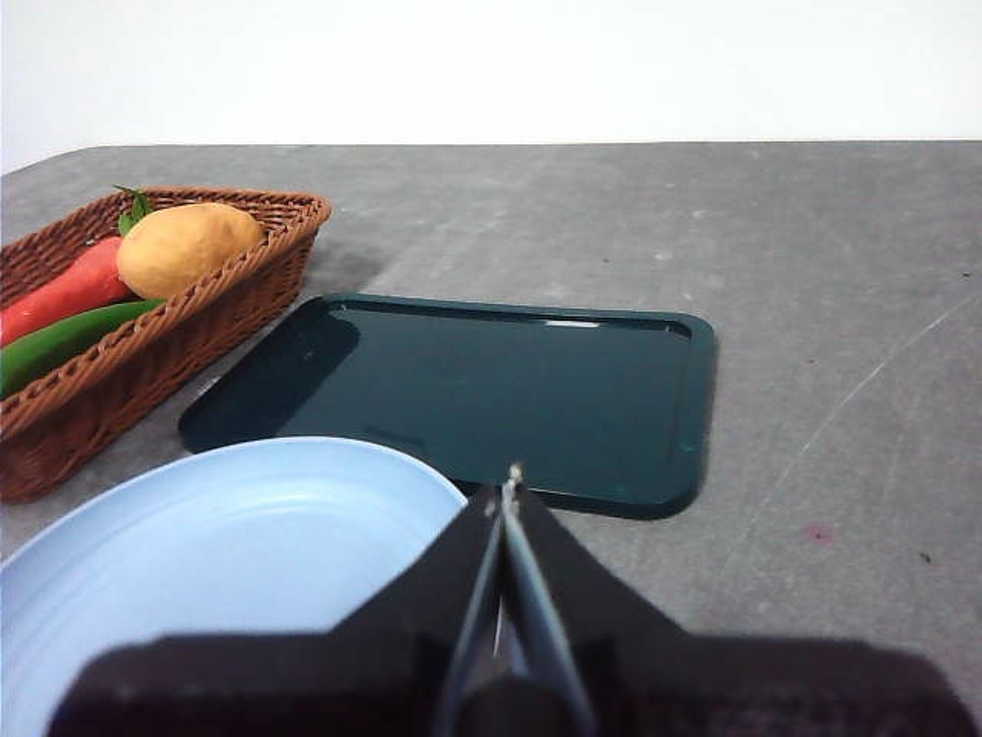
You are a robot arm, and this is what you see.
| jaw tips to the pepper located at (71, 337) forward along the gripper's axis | 25.3 cm. |
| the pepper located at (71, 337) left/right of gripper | Left. |
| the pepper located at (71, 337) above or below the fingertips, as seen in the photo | Above. |
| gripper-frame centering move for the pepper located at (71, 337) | Left by 24.1 cm, down by 5.3 cm. |
